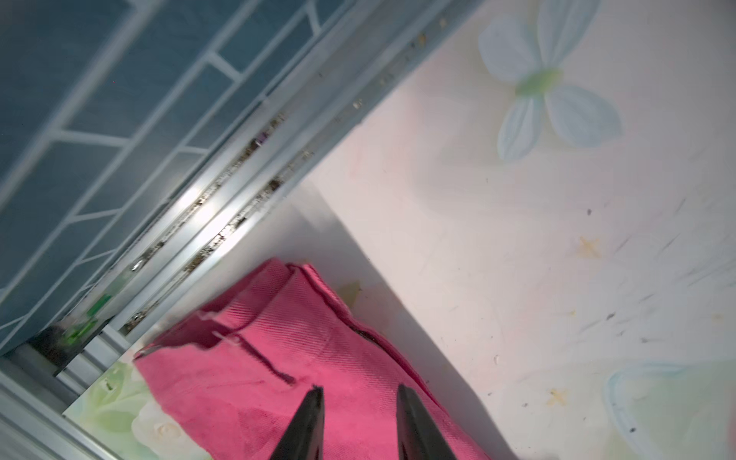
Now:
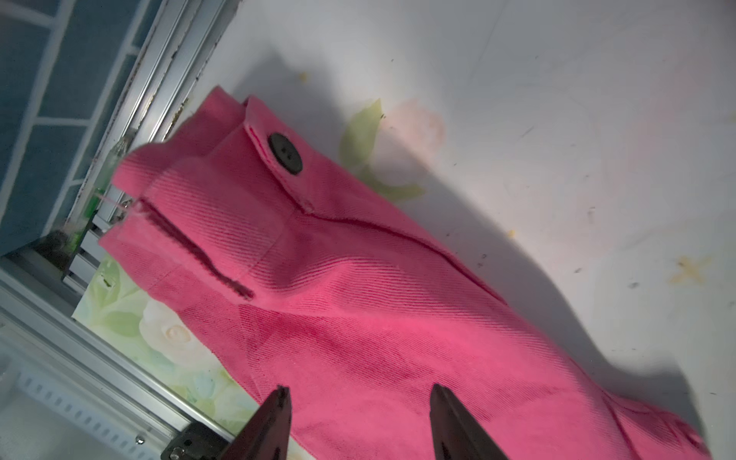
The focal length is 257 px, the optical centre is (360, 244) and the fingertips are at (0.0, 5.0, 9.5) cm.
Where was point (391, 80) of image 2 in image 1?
[368, 269]
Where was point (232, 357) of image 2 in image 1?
[226, 454]
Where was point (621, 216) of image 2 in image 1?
[514, 361]
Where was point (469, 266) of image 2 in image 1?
[422, 379]
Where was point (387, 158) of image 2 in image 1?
[362, 314]
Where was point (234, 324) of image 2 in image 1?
[232, 427]
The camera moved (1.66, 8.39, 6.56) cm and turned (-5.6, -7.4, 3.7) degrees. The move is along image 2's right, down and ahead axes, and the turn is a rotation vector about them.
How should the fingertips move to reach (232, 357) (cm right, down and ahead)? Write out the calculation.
Match in image 1: (226, 454)
Lens distortion: small, but non-square pixels can throw off triangulation
Depth by eye ≈ 19.0 cm
Right of the camera ≈ -9.4 cm
Down from the camera ≈ 7.8 cm
Offset = (right, down, depth) - fingertips = (-9.4, 7.8, 19.0) - (0.0, 5.0, 9.5) = (-9.4, 2.8, 9.5) cm
Is that point where the fingertips would close? no
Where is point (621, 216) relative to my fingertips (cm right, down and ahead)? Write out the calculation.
Match in image 1: (514, 361)
Lens distortion: small, but non-square pixels can throw off triangulation
Depth by eye ≈ 15.8 cm
Right of the camera = (x - centre x) × depth / focal length = (621 - 360) × 15.8 / 257 = 16.0 cm
Down from the camera = (y - centre y) × depth / focal length = (216 - 244) × 15.8 / 257 = -1.7 cm
Offset = (right, down, depth) - fingertips = (16.0, -1.7, 15.8) - (0.0, 5.0, 9.5) = (16.0, -6.7, 6.3) cm
Is that point where the fingertips would close? no
